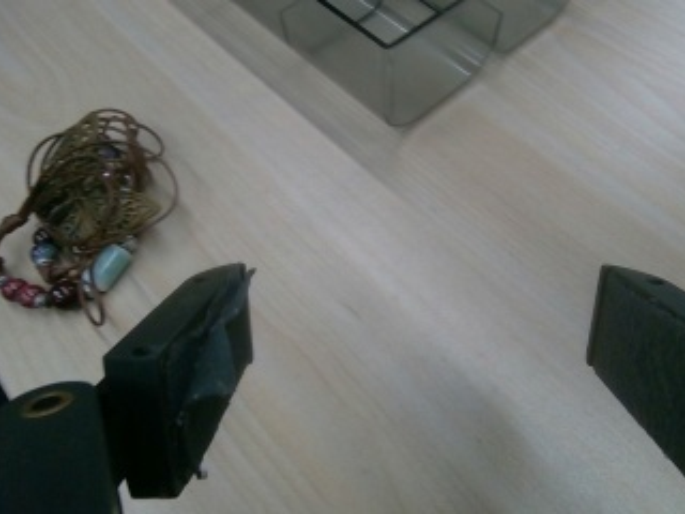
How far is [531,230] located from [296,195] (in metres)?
0.086

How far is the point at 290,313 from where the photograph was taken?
15.4 cm

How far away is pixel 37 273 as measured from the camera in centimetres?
16.9

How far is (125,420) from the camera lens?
6.5cm

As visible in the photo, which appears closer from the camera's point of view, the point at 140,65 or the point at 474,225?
the point at 474,225

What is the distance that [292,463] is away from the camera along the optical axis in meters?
0.133

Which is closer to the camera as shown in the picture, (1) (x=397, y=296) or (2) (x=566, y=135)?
(1) (x=397, y=296)

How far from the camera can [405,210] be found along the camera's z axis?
16.7cm

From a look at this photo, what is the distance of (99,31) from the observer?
0.226 m

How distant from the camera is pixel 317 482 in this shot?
0.130 m

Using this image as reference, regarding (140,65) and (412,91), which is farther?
(140,65)

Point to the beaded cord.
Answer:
[84,215]

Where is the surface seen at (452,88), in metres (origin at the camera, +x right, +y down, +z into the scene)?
(0.046, -0.070, 0.191)

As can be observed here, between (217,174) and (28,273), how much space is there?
0.073m

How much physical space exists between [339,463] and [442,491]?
29mm

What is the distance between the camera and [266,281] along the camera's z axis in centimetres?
16.0

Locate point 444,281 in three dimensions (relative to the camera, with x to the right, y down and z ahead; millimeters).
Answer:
(34, 8, 154)
